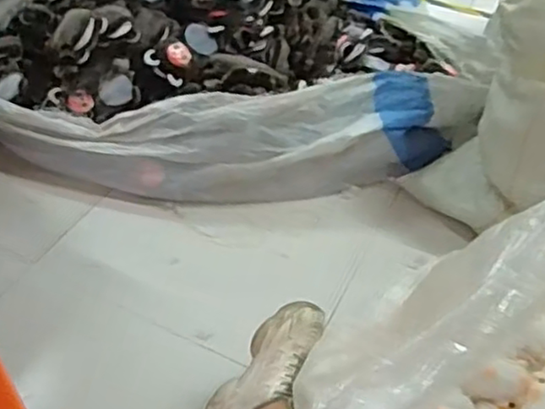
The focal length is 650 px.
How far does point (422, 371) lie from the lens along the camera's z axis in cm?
65.4

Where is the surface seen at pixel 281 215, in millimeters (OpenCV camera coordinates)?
(16, 26, 1532)

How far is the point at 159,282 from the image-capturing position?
1346 millimetres

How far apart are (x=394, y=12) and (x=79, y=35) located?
906 mm

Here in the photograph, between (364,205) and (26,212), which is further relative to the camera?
(364,205)

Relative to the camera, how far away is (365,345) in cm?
96.3

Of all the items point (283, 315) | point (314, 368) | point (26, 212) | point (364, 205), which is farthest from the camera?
point (364, 205)

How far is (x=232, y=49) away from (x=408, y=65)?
49.5 cm

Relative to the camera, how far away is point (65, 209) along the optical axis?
4.721 ft

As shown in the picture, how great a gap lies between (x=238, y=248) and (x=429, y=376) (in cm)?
82.4

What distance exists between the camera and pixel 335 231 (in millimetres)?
1514

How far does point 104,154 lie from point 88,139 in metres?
0.05

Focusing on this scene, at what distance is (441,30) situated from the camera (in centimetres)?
186.7

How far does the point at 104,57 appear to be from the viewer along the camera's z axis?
155.6cm

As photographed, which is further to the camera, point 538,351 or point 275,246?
point 275,246

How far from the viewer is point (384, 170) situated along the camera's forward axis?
1619 mm

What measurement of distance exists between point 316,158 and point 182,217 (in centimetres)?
33.3

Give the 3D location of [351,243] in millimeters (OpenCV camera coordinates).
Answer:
(166, 89, 1483)

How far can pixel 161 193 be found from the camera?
1508mm

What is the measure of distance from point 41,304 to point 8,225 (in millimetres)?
233

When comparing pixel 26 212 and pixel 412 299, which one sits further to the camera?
pixel 26 212

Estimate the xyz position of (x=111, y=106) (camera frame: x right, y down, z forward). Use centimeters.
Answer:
(-38.7, -23.5, 152.7)

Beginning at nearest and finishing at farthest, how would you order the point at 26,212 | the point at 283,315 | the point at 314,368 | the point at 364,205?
the point at 314,368 → the point at 283,315 → the point at 26,212 → the point at 364,205
